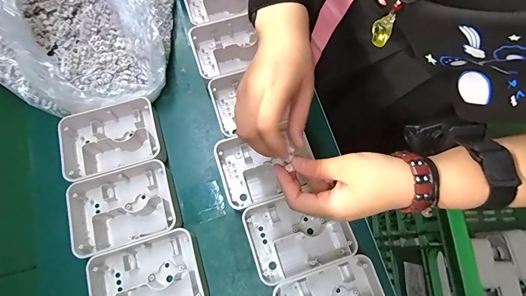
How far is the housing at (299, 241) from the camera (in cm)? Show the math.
Edge pixels: (255, 260), (348, 224)
Actual size ≈ 13.3 cm
Size in the image = √((348 - 255)² + (260 - 224)²) = 100 px
Focal length ≈ 310 px
Depth = focal length · actual size / size in the image = 310 · 13.3 / 100 = 41.2 cm
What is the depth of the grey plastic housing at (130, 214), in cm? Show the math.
Edge pixels: (69, 224), (172, 193)
Actual size ≈ 14.5 cm
Size in the image = √((172 - 69)² + (224 - 193)²) = 108 px
Depth = focal length · actual size / size in the image = 310 · 14.5 / 108 = 41.6 cm
